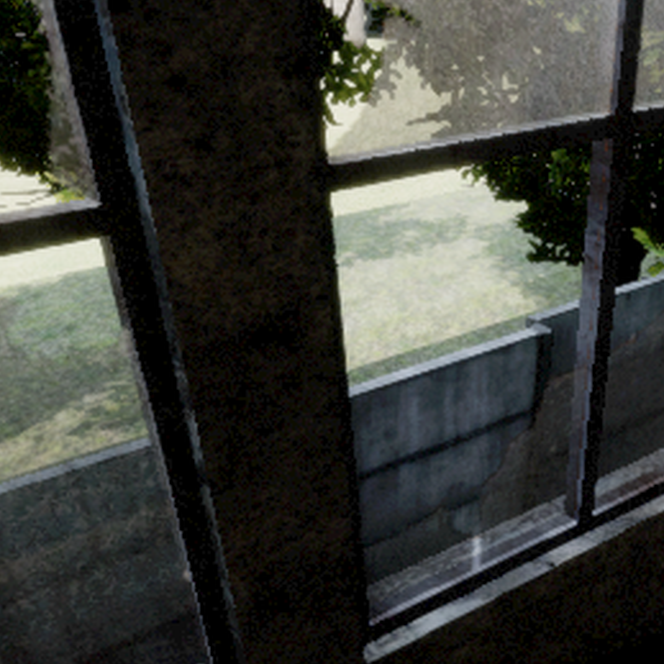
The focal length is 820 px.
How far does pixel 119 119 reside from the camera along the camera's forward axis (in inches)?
63.4

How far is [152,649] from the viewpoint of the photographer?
7.60 meters

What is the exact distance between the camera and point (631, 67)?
86.5 inches

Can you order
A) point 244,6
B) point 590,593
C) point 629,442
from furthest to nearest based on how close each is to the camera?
point 629,442 > point 590,593 > point 244,6

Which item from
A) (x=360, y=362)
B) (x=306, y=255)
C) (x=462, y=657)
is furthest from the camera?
(x=360, y=362)

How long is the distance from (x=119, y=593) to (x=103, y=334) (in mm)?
13580

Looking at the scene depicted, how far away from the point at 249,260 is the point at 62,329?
2002 cm

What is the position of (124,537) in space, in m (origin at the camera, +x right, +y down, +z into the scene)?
(-1.79, 1.82, 7.15)

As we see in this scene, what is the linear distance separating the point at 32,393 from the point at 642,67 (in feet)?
42.1

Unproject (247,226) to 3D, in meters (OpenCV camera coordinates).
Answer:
(-0.15, -0.18, 1.70)

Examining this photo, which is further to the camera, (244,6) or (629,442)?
(629,442)

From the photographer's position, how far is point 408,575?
260 cm

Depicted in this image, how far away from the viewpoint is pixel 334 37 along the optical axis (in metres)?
14.8

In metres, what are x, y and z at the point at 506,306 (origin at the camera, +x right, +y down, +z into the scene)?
(4.27, -0.50, 20.04)

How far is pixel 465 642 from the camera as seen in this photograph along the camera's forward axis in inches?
96.0

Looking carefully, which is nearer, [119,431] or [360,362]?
[119,431]

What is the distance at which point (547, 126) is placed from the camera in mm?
2109

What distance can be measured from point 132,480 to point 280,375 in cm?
558

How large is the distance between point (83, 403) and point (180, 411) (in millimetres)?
15741

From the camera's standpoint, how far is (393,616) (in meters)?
2.33

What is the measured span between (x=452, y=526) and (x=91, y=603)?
400 cm

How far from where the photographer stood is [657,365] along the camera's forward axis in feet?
33.9

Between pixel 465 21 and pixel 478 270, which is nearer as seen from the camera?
pixel 465 21
